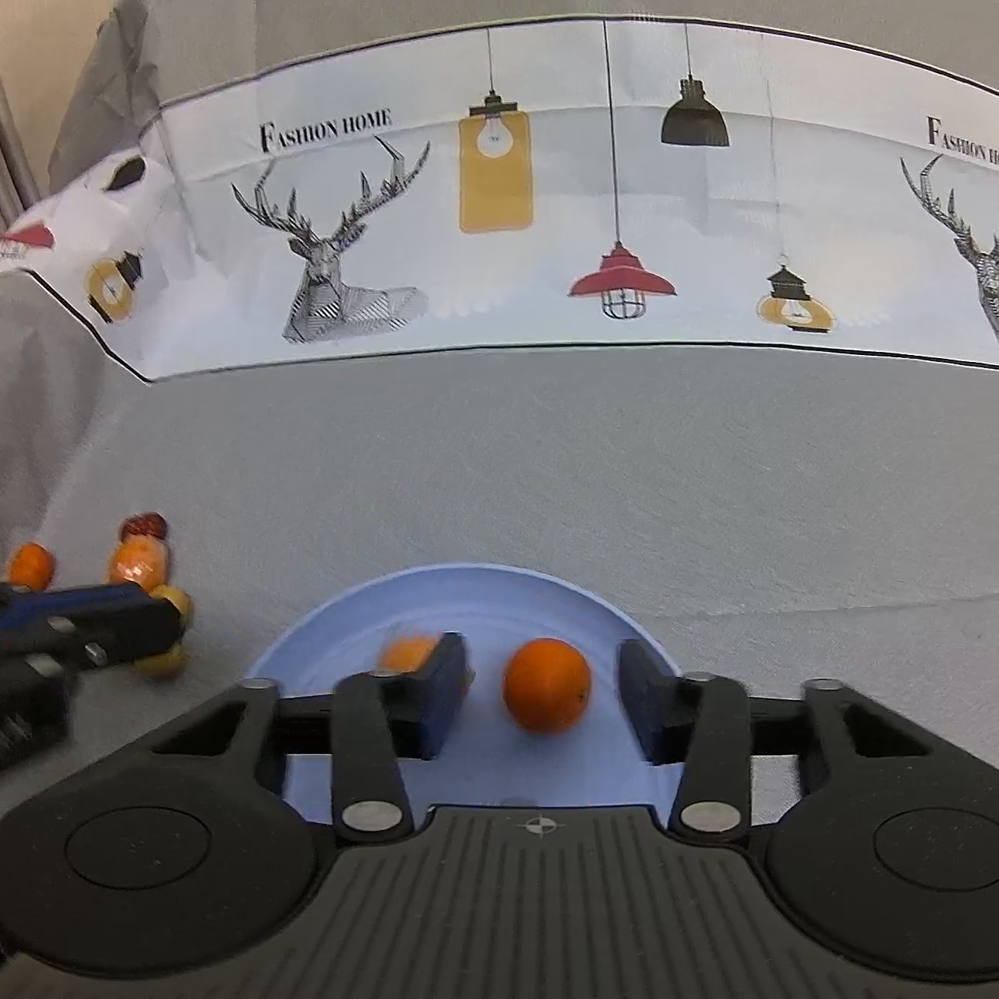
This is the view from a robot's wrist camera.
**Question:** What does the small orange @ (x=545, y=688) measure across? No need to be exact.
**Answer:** roughly 0.03 m

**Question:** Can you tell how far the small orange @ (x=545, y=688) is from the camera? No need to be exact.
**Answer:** roughly 0.21 m

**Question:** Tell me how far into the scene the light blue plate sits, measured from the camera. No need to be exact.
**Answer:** roughly 0.25 m

